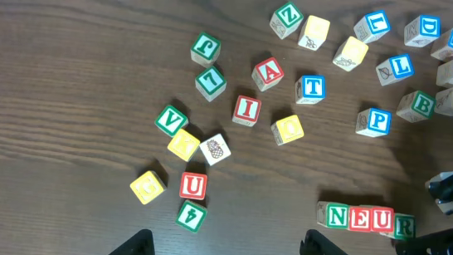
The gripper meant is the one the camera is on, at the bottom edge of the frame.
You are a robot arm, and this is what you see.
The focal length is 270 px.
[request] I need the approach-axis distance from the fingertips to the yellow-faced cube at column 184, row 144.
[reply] 23.0 centimetres
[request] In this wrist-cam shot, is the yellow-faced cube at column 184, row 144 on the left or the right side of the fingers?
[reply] left
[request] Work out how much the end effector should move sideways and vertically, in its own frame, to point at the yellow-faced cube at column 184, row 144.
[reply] left by 5.1 centimetres, down by 6.8 centimetres
